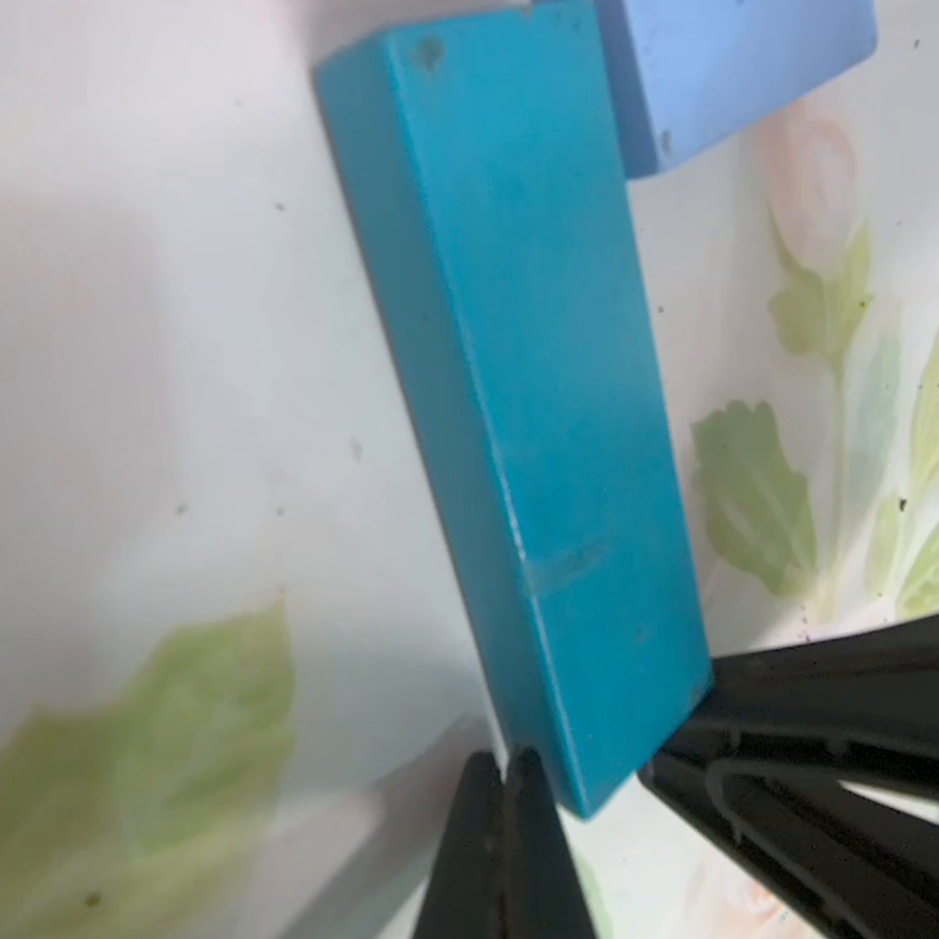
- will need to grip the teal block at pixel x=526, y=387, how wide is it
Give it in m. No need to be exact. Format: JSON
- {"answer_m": 0.03}
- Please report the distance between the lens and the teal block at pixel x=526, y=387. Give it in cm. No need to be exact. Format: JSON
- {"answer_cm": 8}
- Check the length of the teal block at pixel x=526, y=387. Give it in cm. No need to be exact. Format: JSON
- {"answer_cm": 9}
